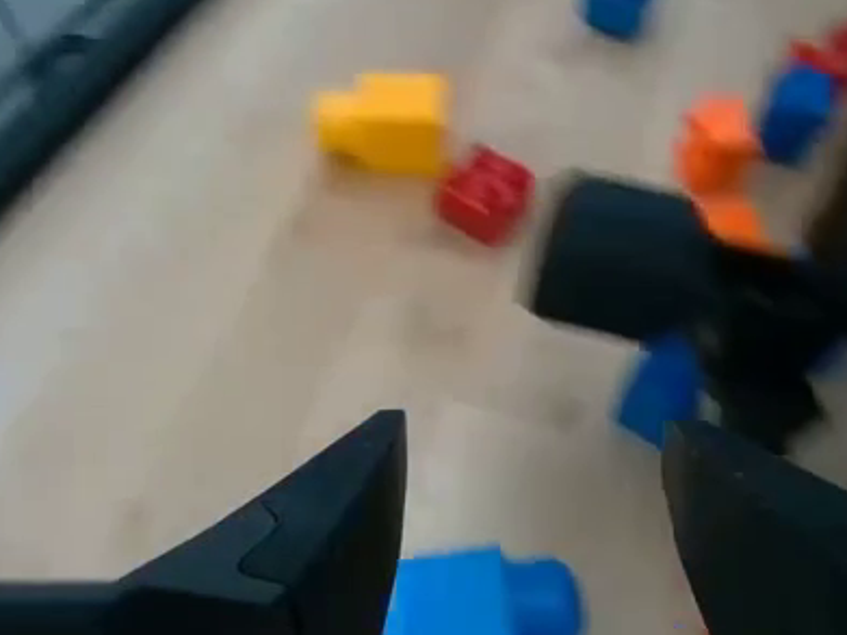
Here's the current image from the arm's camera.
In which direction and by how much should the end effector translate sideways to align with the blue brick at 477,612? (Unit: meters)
Left by 0.009m.
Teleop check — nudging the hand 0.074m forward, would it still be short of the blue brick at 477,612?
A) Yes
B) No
B) No
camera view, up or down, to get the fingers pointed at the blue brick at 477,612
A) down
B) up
A) down
